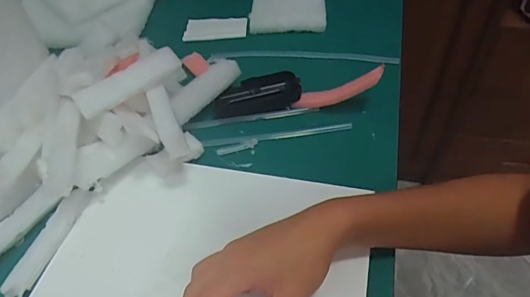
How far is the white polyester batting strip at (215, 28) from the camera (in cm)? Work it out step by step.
Edge pixels: (184, 31), (246, 28)
Physical size across the line of sight ≈ 10.0 cm
Size in pixels = √((246 − 184)² + (31 − 28)²) = 62 px
Focal length ≈ 410 px
Distance from the camera = focal length × physical size ÷ size in pixels = 410 × 10.0 ÷ 62 = 66.1 cm
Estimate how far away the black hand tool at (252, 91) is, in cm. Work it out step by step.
Edge pixels: (214, 105), (301, 87)
Physical size across the line of sight ≈ 11.6 cm
Size in pixels = √((301 − 214)² + (105 − 87)²) = 89 px
Distance from the camera = focal length × physical size ÷ size in pixels = 410 × 11.6 ÷ 89 = 53.4 cm
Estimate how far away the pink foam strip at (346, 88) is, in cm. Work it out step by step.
Edge pixels: (292, 106), (383, 73)
Physical size across the line of sight ≈ 11.8 cm
Size in pixels = √((383 − 292)² + (106 − 73)²) = 97 px
Distance from the camera = focal length × physical size ÷ size in pixels = 410 × 11.8 ÷ 97 = 49.9 cm
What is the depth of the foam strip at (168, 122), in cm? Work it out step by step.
Edge pixels: (152, 88), (181, 157)
Physical size across the line of sight ≈ 7.8 cm
Size in pixels = √((181 − 152)² + (157 − 88)²) = 75 px
Distance from the camera = focal length × physical size ÷ size in pixels = 410 × 7.8 ÷ 75 = 42.6 cm
